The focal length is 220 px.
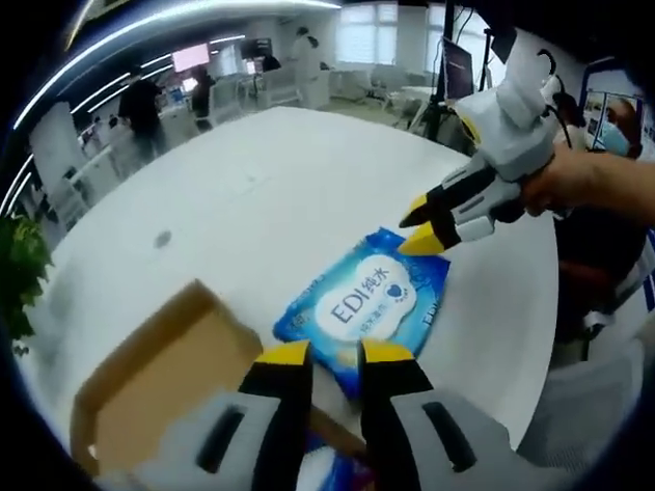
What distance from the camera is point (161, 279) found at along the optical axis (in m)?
0.261

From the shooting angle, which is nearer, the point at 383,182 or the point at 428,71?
the point at 383,182

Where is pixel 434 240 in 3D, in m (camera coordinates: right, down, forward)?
(0.095, -0.005, 0.180)

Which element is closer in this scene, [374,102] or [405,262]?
[405,262]

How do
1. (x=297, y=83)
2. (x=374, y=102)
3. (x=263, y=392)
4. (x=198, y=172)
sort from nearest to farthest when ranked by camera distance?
1. (x=263, y=392)
2. (x=198, y=172)
3. (x=297, y=83)
4. (x=374, y=102)

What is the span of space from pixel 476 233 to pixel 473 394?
0.557 ft

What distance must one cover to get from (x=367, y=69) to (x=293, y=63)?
6.327 feet

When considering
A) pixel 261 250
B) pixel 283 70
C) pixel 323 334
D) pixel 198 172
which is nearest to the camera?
pixel 323 334

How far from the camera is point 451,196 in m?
0.199

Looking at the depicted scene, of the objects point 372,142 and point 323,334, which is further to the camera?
point 372,142

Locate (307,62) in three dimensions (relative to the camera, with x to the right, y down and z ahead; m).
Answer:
(-0.330, -2.738, 2.443)

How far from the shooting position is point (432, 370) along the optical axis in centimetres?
17.8

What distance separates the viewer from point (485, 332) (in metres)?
0.194

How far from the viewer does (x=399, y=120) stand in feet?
6.756

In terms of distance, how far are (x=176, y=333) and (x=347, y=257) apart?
0.218 meters

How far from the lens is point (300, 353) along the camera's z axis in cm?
10.0

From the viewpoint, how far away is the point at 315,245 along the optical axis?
0.295 meters

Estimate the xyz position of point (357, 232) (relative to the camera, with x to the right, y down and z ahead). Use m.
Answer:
(0.043, -0.019, 0.309)

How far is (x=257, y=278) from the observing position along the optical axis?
26.2 cm

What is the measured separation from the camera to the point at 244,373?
0.578 ft

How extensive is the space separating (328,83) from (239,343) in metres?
4.262

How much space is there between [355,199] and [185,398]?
0.369 m

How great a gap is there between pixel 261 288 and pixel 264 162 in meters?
0.334
